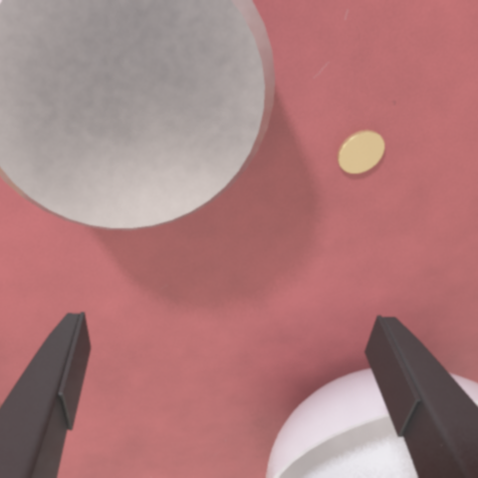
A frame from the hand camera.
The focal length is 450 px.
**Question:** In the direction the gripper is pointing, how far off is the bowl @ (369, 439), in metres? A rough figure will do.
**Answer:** 0.10 m more.

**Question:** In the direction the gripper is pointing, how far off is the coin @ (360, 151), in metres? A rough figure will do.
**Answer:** 0.09 m more.

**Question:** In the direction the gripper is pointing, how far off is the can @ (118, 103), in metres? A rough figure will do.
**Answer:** 0.04 m more.

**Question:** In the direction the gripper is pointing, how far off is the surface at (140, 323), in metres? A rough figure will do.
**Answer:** 0.08 m more.

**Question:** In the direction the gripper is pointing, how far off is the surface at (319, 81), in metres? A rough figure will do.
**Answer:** 0.08 m more.

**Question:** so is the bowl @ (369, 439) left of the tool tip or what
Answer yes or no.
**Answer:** No

